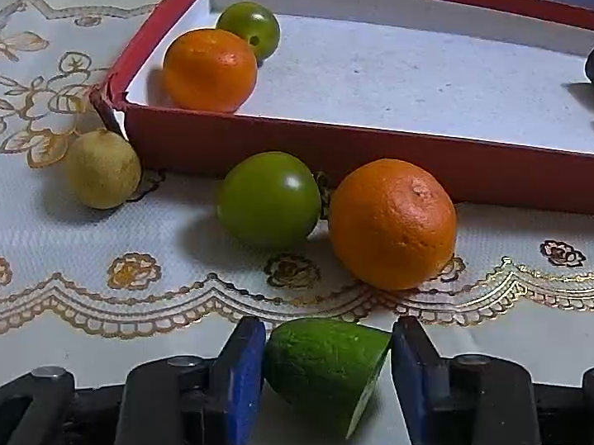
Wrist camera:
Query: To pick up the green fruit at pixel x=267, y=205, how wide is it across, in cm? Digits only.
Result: 3.4
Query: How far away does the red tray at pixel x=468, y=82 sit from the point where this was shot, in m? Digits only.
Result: 0.341
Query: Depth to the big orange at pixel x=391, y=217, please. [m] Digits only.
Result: 0.187
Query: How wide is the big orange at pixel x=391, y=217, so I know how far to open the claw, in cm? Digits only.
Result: 4.1
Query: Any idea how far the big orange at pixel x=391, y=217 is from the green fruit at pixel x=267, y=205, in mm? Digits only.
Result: 41
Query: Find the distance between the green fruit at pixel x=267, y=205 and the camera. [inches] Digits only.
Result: 7.9
